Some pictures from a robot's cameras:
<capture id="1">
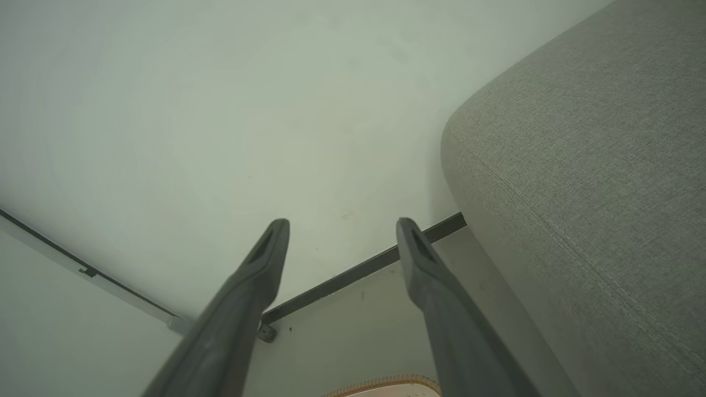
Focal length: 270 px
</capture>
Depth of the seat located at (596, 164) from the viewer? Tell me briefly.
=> Somewhere near 8.3 inches.
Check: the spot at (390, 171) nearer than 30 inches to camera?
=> Yes.
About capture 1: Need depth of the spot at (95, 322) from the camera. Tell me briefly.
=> Depth: 25.7 inches.
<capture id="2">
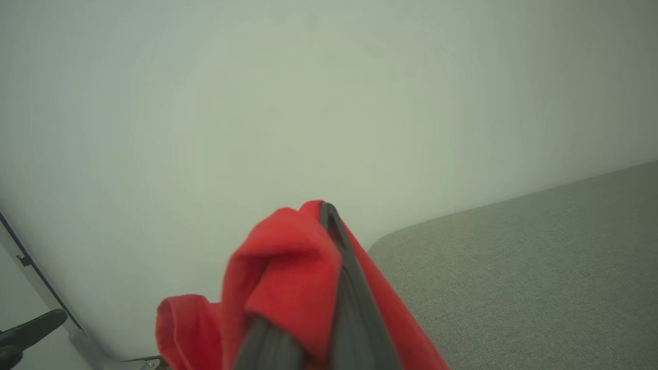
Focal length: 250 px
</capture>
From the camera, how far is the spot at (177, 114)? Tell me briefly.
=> It's roughly 21.3 inches from the lens.
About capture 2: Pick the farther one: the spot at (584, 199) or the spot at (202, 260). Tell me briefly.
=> My answer is the spot at (202, 260).
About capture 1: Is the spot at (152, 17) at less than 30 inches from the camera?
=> Yes.
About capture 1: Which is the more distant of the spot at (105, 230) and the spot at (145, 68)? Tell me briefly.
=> The spot at (105, 230) is deeper.
